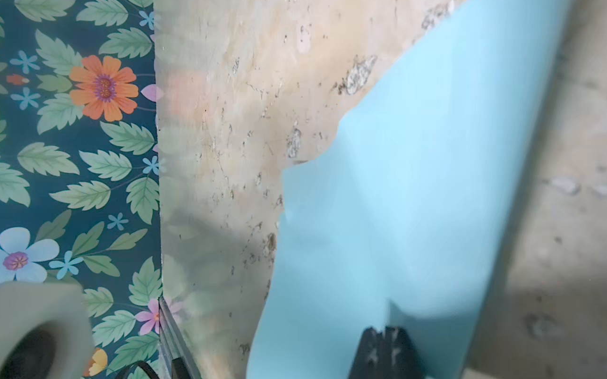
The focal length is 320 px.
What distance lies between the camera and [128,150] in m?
0.657

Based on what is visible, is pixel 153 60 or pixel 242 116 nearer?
pixel 242 116

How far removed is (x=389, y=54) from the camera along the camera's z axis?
0.093 m

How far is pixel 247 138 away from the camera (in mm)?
214

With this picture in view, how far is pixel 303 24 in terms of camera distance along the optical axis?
139mm

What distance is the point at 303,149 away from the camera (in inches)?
5.71

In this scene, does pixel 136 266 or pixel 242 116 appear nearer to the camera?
pixel 242 116

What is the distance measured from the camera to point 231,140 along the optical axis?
246 millimetres

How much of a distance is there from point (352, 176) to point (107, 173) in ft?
2.119

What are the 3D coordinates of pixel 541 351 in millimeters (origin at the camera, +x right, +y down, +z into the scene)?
(49, 31, 59)

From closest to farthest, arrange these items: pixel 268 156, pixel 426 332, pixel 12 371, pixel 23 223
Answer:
pixel 426 332 < pixel 12 371 < pixel 268 156 < pixel 23 223

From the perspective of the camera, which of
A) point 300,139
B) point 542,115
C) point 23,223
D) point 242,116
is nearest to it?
point 542,115

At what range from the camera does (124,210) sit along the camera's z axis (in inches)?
26.09

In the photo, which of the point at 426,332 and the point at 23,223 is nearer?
the point at 426,332

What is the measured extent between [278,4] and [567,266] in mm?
162

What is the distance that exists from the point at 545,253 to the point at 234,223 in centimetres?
21.5

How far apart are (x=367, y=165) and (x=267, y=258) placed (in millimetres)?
113

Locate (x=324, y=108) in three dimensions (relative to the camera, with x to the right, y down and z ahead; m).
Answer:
(0.009, -0.031, 0.127)

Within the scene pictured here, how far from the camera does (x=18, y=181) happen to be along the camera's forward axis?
60.6 centimetres

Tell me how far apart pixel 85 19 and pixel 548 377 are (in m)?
0.763

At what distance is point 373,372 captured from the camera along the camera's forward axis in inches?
3.04

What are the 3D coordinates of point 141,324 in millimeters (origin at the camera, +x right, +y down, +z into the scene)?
(-286, 228, 685)

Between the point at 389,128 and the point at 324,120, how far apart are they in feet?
0.143
